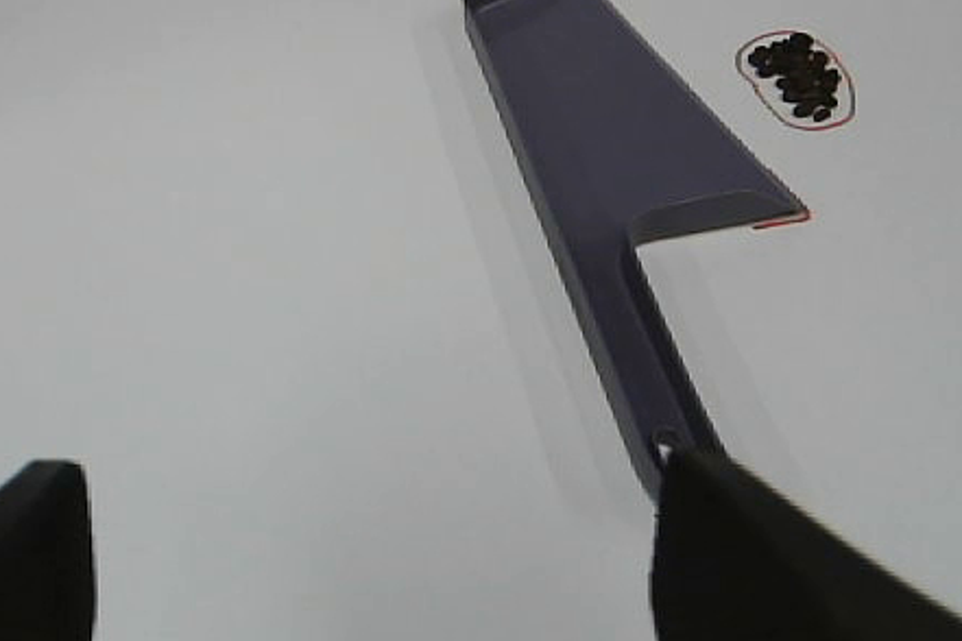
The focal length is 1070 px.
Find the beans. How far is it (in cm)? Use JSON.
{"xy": [797, 79], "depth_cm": 52.1}
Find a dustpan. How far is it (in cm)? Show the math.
Pixel: (611, 121)
Edge pixels: (548, 245), (762, 163)
Size in pixels = sqrt((762 - 548)^2 + (245 - 163)^2) = 229 px
Actual size ≈ 10.8 cm
Distance = focal length * actual size / size in pixels = 1070 * 10.8 / 229 = 50.5 cm
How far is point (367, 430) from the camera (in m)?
0.414
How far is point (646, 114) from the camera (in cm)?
51.8
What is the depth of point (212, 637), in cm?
36.4
